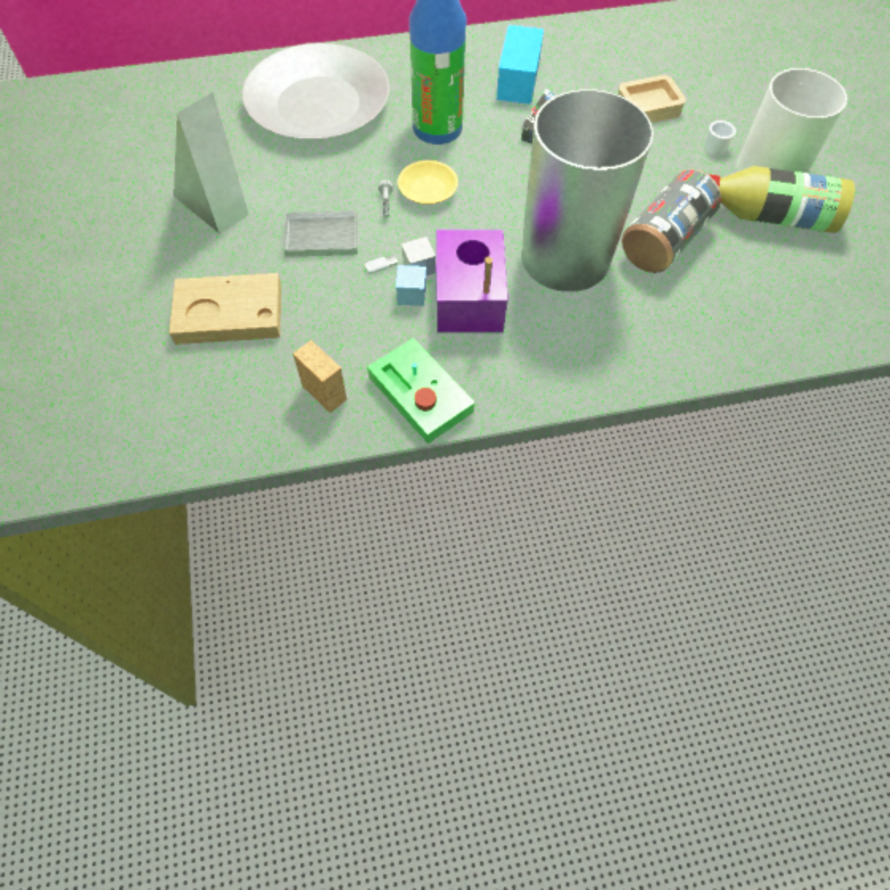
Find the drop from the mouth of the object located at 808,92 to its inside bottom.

109 millimeters

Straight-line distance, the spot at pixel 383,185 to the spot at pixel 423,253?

137 millimeters

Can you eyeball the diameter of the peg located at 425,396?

23 millimeters

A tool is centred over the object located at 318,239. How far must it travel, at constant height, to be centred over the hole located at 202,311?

179 millimeters

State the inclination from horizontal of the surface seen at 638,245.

90 deg

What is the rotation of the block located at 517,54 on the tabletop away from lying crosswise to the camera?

80 deg

